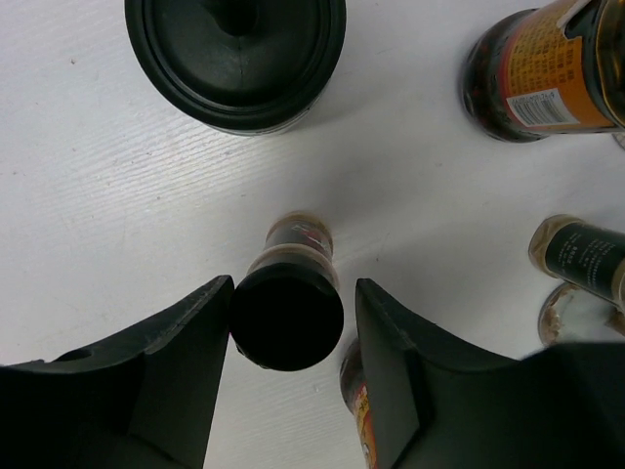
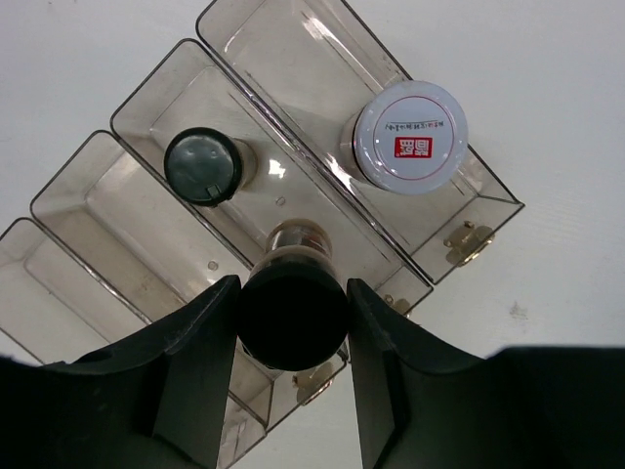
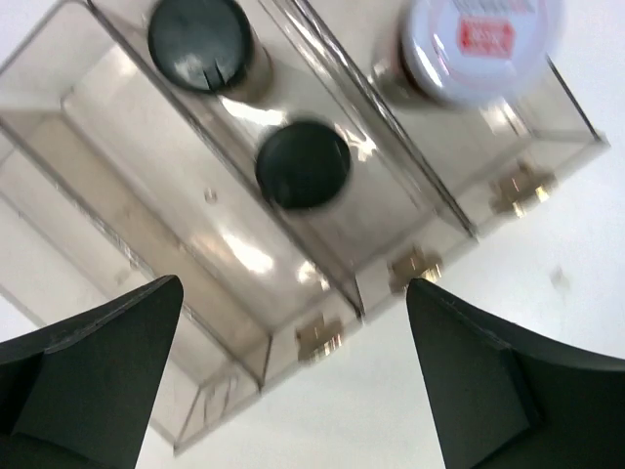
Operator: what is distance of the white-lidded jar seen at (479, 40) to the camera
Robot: 5.9 in
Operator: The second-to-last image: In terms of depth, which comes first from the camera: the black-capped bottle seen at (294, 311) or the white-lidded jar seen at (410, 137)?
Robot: the black-capped bottle
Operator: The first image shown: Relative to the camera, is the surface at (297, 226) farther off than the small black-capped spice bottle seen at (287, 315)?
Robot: yes
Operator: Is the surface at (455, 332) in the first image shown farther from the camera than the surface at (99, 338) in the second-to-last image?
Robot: no
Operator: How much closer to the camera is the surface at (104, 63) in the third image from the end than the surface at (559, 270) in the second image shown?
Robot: 4.8 in
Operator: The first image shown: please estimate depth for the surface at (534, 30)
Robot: 6.0 in
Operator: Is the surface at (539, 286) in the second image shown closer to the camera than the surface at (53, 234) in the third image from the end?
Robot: no
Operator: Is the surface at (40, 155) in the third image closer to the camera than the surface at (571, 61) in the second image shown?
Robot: yes
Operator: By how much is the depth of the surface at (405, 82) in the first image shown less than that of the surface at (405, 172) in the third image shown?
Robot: 1.9 in
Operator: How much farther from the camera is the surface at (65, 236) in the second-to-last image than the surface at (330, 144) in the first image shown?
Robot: 1.5 in
